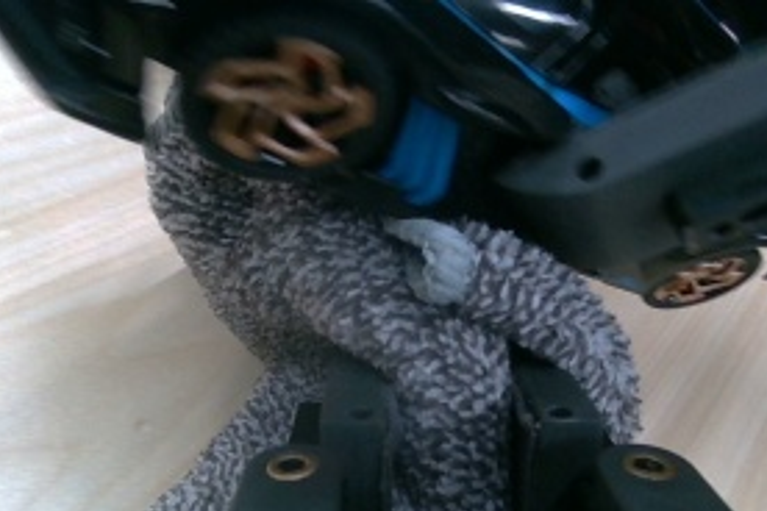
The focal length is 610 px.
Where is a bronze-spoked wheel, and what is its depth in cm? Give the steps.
Pixel: (710, 276)
Endpoints: (647, 294), (760, 266)
Size in pixels = sqrt((760 - 647)^2 + (294 - 266)^2) = 116 px
Real size ≈ 2.2 cm
Distance = focal length * real size / size in pixels = 610 * 2.2 / 116 = 11.6 cm
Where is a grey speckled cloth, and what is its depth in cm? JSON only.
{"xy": [298, 262], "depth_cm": 8.4}
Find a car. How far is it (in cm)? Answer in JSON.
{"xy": [640, 129], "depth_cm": 6.5}
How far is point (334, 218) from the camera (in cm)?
8.4
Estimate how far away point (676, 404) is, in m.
0.202
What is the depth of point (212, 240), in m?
0.094
